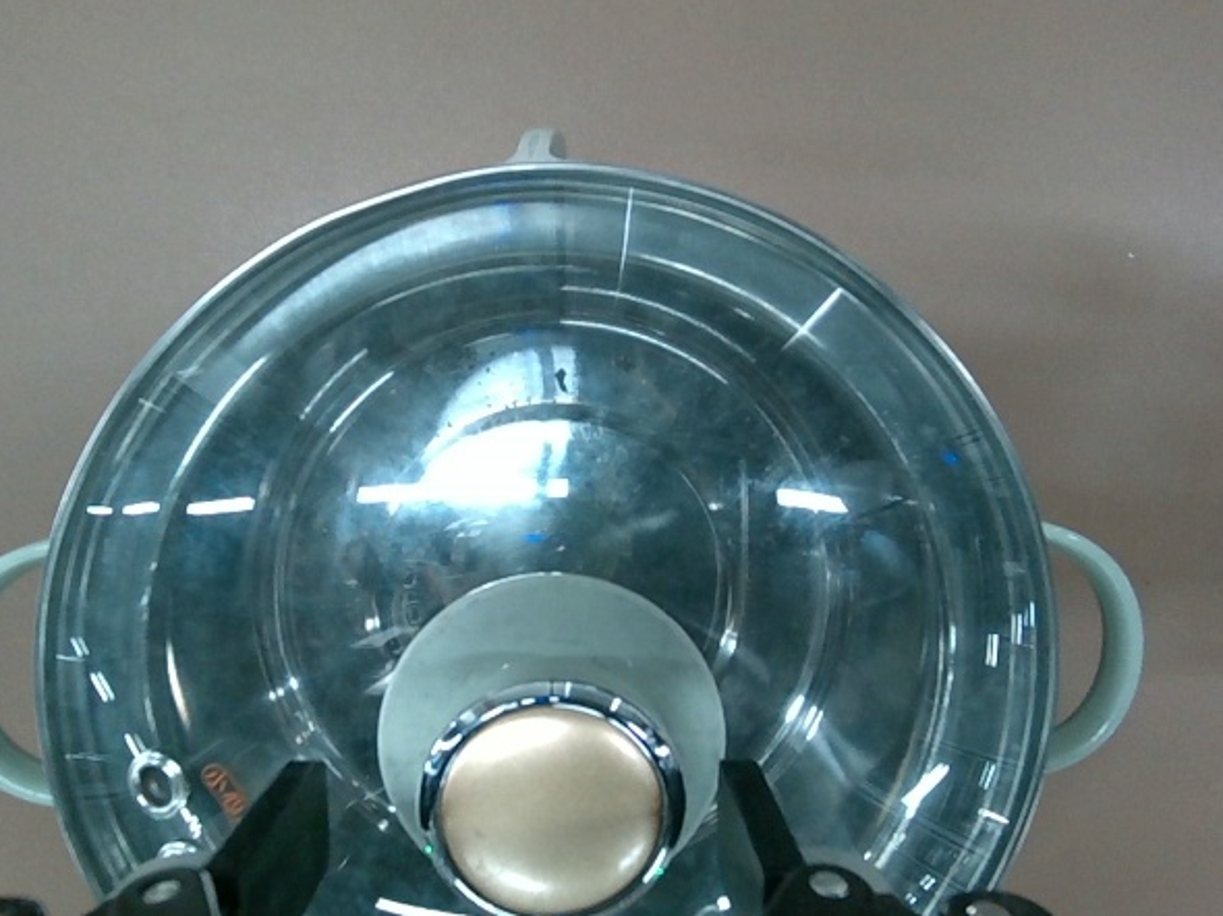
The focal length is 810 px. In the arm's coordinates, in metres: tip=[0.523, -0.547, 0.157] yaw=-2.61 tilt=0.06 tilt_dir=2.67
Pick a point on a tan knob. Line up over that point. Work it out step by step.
Tan knob: pixel (544, 811)
Spot straight below the gripper: (521, 789)
Error right in the image ~ 0.004 m
Error up in the image ~ 0.011 m (measured in the arm's xy plane; from this camera angle, the point appears below the landing spot)
Image right, in the arm's axes = (cos(yaw), sin(yaw)) = (cos(-2.61), sin(-2.61)) = (-0.862, -0.507)
Image up, in the arm's axes = (-sin(yaw), cos(yaw)) = (0.507, -0.862)
Move = error right * image right + error up * image up = 0.004 * (-0.862, -0.507) + 0.011 * (0.507, -0.862) = (0.002, -0.012) m
Goal = tip + move = (0.523, -0.547) + (0.002, -0.012) = (0.525, -0.559) m
Distance to move = sqrt(0.002**2 + (-0.012)**2) = 0.012 m
Lined up already (within 0.02 m)? 0.012 < 0.02, so yes
